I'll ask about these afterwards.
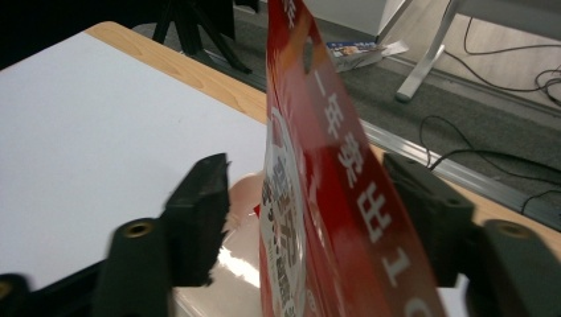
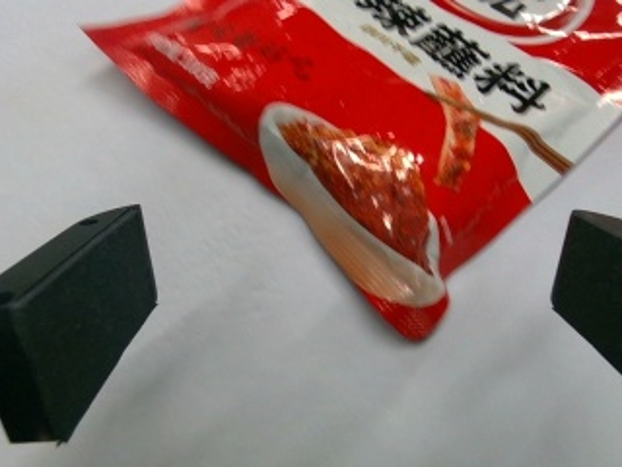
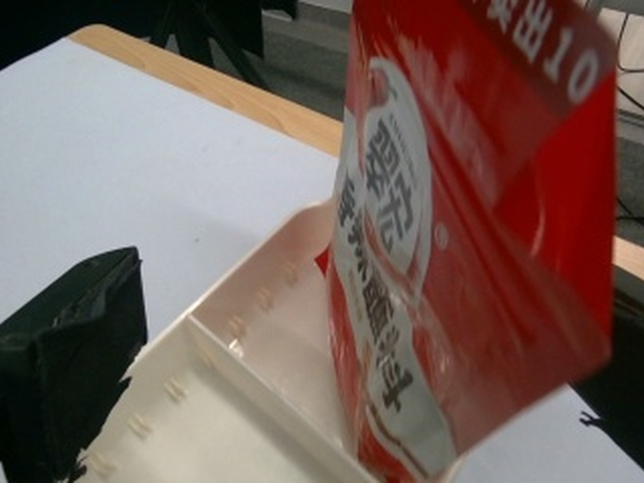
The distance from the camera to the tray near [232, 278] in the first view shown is 245 mm.
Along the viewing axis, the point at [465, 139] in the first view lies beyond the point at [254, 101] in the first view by 769 mm.
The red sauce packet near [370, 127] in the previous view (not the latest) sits 140 mm from the camera.
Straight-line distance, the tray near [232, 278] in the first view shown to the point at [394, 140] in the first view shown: 1065 mm.
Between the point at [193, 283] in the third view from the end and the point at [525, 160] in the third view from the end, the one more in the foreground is the point at [193, 283] in the third view from the end.
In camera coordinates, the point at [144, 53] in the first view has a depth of 473 mm.
